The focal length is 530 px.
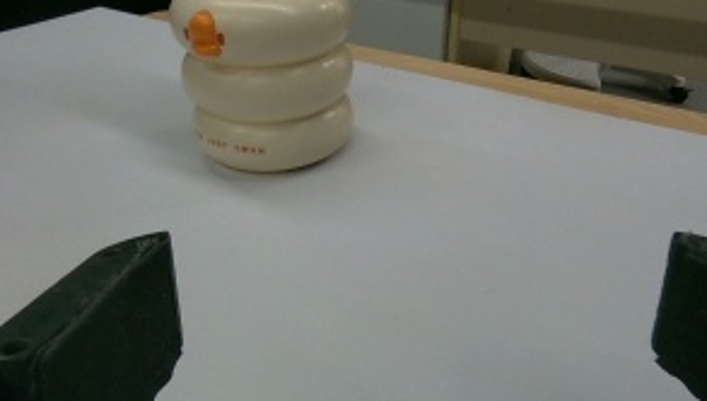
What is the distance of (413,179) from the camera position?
1.024 ft

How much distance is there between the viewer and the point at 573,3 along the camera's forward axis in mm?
1314

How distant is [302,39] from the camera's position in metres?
0.279

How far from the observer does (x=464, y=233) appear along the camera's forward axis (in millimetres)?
268

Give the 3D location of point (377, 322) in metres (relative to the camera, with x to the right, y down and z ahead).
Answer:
(0.010, 0.051, 0.217)

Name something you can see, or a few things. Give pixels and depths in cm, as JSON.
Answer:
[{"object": "cup", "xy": [266, 76], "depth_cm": 28.5}]

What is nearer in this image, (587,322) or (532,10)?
(587,322)

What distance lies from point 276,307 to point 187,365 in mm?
43

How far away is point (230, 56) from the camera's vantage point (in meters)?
0.274

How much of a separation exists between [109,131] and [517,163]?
277 millimetres

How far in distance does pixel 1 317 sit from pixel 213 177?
13.1 centimetres

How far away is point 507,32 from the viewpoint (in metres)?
1.447

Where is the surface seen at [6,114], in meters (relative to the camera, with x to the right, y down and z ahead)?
(-0.259, -0.064, 0.398)

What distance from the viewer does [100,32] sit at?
574 millimetres

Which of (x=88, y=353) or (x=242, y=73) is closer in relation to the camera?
(x=88, y=353)

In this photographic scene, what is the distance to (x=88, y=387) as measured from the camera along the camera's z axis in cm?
6.6

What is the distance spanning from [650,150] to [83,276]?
35.3 cm

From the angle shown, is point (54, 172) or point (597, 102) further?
point (597, 102)
